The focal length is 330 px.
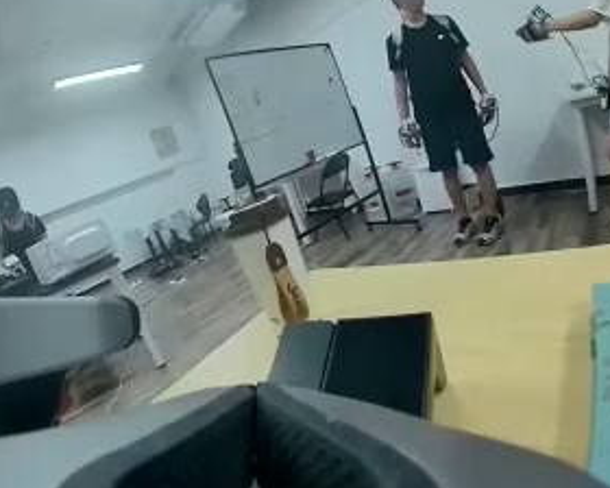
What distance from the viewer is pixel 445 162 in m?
2.095

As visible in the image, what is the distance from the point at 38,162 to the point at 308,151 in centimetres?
407.1

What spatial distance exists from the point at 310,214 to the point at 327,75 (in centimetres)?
145.6

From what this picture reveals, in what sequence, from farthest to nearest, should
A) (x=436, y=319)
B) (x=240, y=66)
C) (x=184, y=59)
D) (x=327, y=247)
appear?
(x=184, y=59), (x=327, y=247), (x=240, y=66), (x=436, y=319)

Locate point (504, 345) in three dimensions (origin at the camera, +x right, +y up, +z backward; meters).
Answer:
(0.195, -0.098, -0.298)

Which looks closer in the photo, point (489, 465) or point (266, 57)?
point (489, 465)

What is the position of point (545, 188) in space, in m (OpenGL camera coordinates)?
(1.968, 0.423, -2.414)

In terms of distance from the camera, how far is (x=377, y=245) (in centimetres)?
269.8

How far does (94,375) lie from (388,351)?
2.596 metres

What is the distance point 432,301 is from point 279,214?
22.5cm

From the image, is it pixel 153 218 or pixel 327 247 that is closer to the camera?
pixel 327 247

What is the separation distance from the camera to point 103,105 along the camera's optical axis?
13.843 ft

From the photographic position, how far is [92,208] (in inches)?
167.06

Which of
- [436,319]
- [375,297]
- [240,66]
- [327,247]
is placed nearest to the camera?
[436,319]

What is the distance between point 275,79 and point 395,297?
2.186 metres

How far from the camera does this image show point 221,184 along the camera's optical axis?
16.715ft

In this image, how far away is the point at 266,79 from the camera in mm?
2166

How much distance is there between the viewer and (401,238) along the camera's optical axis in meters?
2.661

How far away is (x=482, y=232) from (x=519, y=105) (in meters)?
1.139

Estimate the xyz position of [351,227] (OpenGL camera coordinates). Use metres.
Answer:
(0.483, 0.166, -3.391)

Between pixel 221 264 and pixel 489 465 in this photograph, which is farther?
pixel 221 264

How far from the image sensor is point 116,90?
433.0cm

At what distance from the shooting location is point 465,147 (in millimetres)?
1996
